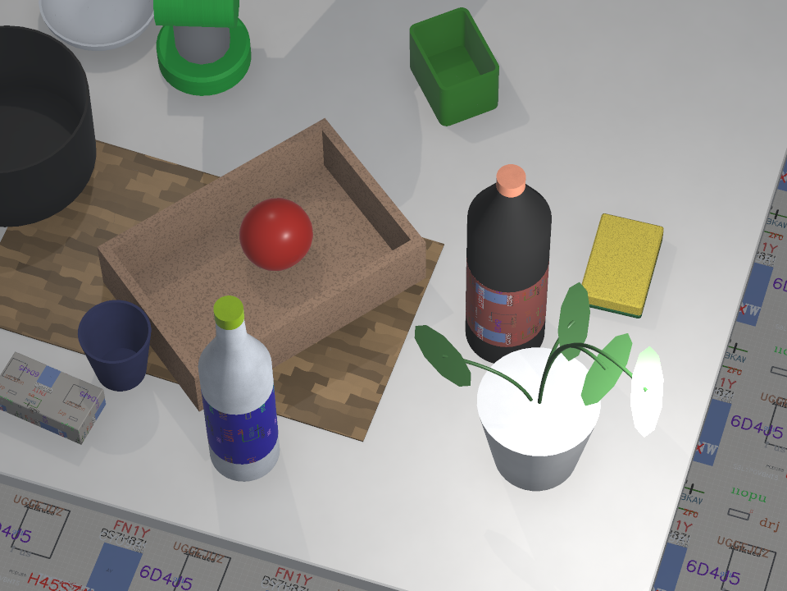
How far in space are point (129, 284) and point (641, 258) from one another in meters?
0.567

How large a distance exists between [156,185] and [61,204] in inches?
4.36

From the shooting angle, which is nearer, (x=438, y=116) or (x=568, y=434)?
(x=568, y=434)

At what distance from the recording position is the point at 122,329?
3296 millimetres

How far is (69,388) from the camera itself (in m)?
3.264

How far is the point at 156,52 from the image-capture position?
3.533 metres

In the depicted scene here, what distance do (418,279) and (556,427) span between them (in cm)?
30.5

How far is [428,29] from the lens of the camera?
347.4 cm

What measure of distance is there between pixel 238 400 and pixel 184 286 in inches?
12.11

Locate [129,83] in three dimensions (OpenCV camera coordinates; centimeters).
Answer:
(-30.7, -24.7, 351.1)

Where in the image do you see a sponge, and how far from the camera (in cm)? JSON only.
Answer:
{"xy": [622, 265], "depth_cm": 334.6}

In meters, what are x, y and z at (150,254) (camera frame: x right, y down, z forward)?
(-0.271, -0.046, 3.360)

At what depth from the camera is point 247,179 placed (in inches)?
132.45

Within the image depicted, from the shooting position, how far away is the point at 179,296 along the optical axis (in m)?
3.355

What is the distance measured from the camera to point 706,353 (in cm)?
331.7

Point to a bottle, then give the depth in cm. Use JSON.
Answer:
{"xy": [238, 397], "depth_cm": 308.3}

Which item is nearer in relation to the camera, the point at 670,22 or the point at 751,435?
the point at 670,22

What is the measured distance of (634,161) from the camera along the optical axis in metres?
3.447

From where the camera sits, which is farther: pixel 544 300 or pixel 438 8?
pixel 438 8
